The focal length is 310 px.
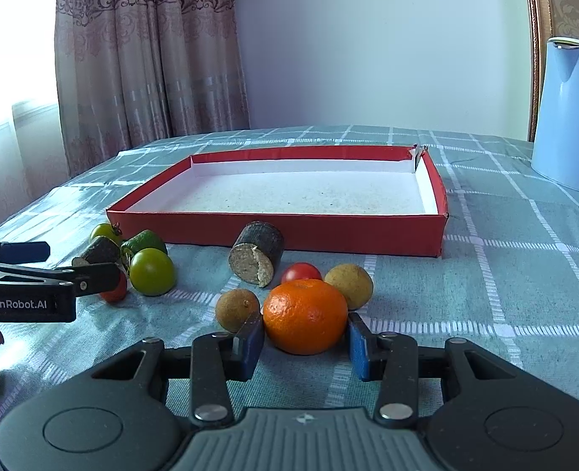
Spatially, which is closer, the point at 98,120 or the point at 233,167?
the point at 233,167

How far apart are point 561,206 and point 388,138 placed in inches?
13.88

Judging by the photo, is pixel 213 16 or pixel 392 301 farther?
pixel 213 16

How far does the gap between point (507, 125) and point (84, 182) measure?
1.236m

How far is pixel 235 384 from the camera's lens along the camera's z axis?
140mm

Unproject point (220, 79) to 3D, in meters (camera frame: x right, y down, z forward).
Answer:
(-0.321, -0.708, 1.293)

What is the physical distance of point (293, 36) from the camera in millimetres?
1135

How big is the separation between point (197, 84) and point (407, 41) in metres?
0.877

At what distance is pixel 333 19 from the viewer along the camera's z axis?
1013mm

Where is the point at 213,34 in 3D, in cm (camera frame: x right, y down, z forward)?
(-35.0, -89.7, 117.8)

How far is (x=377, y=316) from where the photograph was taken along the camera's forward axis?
17.5 centimetres

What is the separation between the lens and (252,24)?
119.0 cm

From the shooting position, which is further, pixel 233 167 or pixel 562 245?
pixel 233 167

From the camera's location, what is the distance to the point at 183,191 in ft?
1.300

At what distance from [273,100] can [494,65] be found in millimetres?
934

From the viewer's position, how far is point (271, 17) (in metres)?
1.132

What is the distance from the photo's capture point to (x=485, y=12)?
0.696m

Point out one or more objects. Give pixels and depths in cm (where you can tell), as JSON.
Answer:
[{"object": "orange mandarin", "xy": [305, 316], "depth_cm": 12.5}, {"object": "empty red tray", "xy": [320, 233], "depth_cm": 23.0}, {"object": "red cherry tomato", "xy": [301, 273]}, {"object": "blue kettle", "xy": [573, 114]}]
